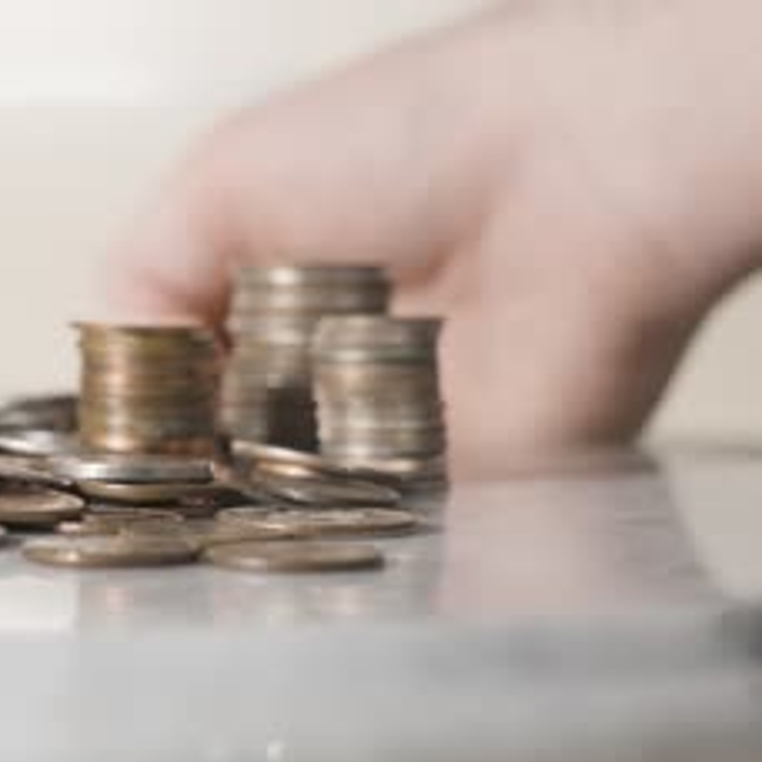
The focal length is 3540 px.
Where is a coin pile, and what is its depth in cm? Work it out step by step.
Pixel: (285, 345)
Edge pixels: (238, 436), (325, 265)
Span in the image = sqrt((325 - 238)^2 + (436 - 265)^2) = 192 px
Physical span: about 2.9 cm
Depth = focal length * physical span / span in the image = 3540 * 2.9 / 192 = 53.5 cm
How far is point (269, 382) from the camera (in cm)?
53.6
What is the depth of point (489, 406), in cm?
62.1
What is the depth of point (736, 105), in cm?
58.1
